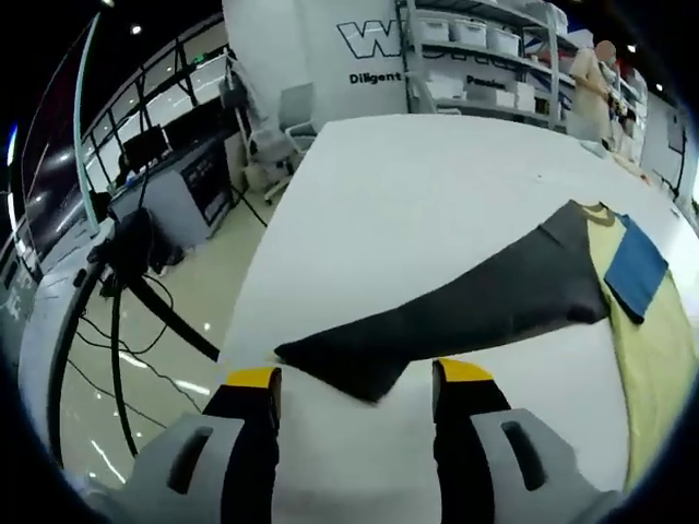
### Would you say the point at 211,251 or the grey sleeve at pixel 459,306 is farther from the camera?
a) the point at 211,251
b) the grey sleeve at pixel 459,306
a) the point at 211,251

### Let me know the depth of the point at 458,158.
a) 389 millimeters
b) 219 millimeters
a) 389 millimeters

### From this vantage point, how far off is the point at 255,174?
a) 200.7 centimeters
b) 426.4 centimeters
a) 200.7 centimeters

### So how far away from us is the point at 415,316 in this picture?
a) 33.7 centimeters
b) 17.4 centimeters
b) 17.4 centimeters

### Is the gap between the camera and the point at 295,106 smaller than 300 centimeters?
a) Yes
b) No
a) Yes

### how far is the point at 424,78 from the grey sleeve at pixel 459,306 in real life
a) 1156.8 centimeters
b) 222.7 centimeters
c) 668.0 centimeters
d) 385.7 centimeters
b) 222.7 centimeters

